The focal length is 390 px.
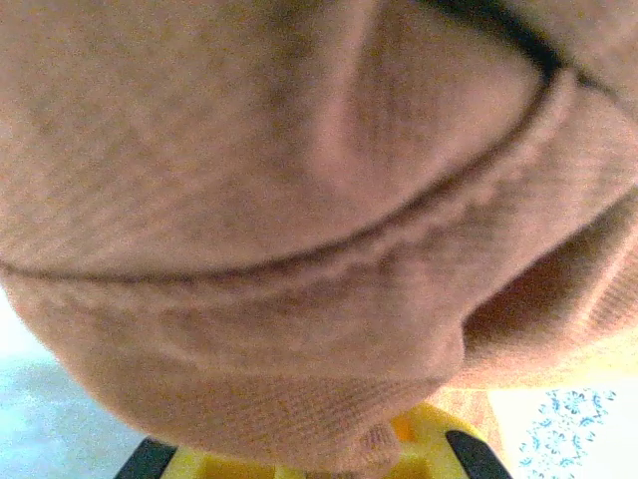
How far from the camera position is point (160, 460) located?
5.6cm

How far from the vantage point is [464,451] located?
2.29 inches

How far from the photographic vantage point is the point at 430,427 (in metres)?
0.065

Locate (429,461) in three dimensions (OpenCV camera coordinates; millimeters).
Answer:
(17, 32, 58)

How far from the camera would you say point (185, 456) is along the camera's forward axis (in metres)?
0.058

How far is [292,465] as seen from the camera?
0.054 meters

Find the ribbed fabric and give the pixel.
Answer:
[299,200]

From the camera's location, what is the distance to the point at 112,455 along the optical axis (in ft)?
0.445

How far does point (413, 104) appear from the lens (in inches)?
2.10

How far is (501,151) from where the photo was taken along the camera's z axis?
0.055 m
